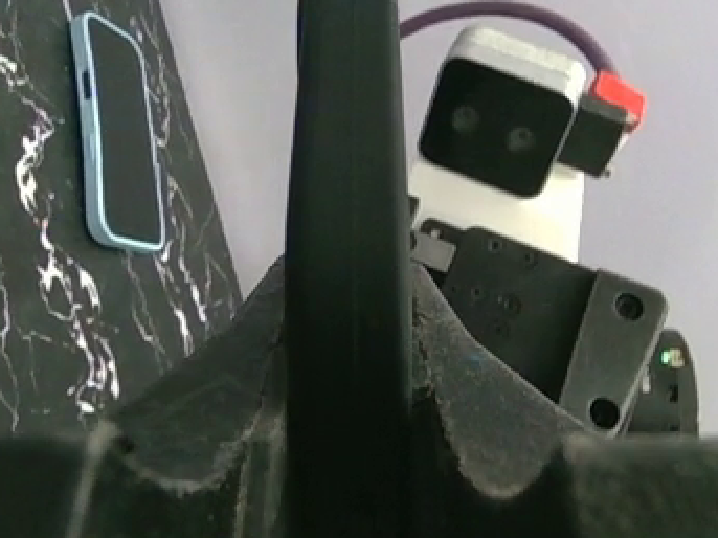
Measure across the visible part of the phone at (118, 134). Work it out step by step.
True size ~ 15.5 cm
Endpoints: (109, 21), (129, 249)
Size in the image = sqrt((129 - 109)**2 + (249 - 21)**2) = 229 px
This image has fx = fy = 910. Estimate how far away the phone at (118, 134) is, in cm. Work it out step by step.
Distance from the camera = focal length * true size / size in the image = 910 * 15.5 / 229 = 61.6 cm
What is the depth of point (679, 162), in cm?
69.6
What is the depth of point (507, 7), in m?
0.694
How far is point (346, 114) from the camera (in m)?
0.103
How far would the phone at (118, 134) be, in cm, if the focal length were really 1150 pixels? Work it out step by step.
Distance from the camera = focal length * true size / size in the image = 1150 * 15.5 / 229 = 77.8 cm
